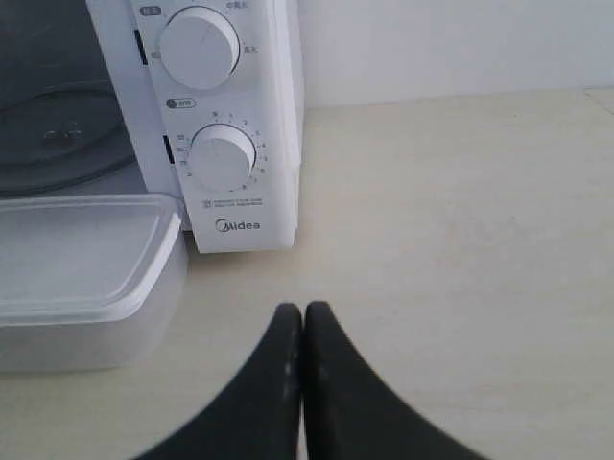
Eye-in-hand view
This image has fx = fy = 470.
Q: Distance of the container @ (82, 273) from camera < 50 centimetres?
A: Yes
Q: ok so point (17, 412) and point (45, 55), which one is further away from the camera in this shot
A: Point (45, 55)
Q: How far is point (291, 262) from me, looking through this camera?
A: About 40.4 centimetres
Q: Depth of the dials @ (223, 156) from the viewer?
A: About 32.6 centimetres
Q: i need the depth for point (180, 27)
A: About 27.5 centimetres
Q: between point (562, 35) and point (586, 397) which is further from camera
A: Point (562, 35)
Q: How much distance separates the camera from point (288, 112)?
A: About 35.3 centimetres
